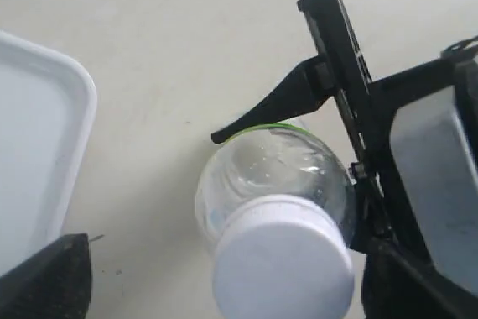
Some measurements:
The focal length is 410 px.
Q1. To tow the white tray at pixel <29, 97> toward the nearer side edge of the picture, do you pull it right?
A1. no

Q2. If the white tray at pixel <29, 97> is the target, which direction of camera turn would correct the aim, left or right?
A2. left

